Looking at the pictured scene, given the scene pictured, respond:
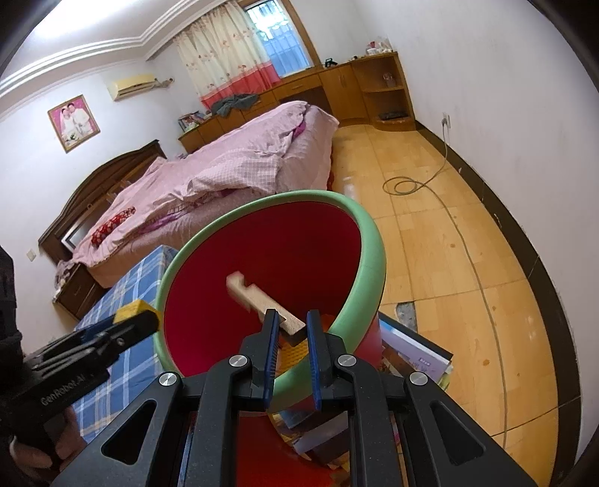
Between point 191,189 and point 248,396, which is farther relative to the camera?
point 191,189

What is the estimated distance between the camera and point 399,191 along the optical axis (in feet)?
3.892

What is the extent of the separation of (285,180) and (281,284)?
0.488 m

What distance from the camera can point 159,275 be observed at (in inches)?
13.29

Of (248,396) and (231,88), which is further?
(231,88)

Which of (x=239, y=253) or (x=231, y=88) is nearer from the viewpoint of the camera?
(x=239, y=253)

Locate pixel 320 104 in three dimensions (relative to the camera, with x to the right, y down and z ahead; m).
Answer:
(0.326, -1.925, 2.477)

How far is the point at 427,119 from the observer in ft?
4.412

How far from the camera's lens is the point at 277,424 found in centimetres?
31.4

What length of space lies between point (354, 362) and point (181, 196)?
36.53 inches

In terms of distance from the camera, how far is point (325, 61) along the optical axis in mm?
2234

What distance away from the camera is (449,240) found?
0.816 meters

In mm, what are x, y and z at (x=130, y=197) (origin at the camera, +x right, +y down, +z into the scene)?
(-1583, -568, 1780)

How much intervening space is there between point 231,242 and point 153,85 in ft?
12.656

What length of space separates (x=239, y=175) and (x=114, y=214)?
1.708 m

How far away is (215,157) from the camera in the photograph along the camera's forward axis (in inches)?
48.38

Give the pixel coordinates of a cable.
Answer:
[404, 185]

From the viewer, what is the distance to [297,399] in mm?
120
